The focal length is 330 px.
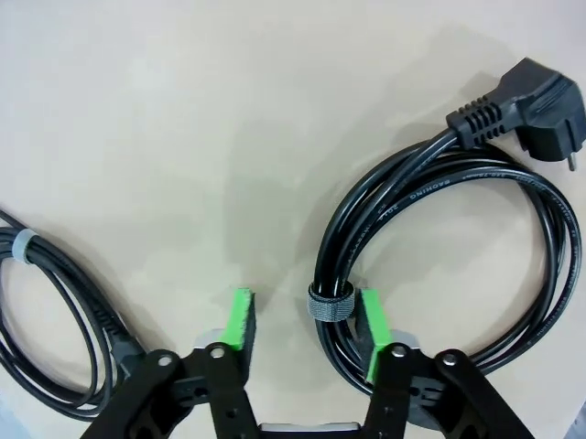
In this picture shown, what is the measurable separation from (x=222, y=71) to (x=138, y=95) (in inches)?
1.58

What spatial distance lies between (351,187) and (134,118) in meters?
0.101

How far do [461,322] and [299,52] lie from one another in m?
0.153

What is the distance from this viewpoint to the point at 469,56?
0.116 metres

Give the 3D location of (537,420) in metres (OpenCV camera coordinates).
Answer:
(0.205, 0.164, 0.189)

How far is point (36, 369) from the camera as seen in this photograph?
7.36 inches

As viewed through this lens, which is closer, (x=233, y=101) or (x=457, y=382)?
(x=457, y=382)

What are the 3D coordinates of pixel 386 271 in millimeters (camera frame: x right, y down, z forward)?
(42, 21, 148)

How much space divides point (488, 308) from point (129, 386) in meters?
0.169

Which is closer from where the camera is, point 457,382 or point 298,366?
point 457,382

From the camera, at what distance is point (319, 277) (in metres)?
0.136

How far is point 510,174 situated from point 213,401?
0.138 m

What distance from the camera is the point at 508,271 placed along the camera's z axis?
0.146 m

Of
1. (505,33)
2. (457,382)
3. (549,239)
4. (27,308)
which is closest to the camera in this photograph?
(457,382)

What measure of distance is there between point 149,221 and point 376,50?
12.6 cm

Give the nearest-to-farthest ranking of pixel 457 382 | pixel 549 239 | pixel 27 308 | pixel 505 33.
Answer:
pixel 457 382, pixel 505 33, pixel 549 239, pixel 27 308

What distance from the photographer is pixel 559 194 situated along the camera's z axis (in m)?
0.118

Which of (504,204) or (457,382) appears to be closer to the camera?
(457,382)

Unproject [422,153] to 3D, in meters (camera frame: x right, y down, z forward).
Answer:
(0.046, -0.027, 0.113)

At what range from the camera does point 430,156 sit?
0.112 m

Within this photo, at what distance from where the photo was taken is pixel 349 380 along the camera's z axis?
0.158 meters

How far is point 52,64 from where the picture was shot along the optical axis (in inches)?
4.80

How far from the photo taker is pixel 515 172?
0.117 metres
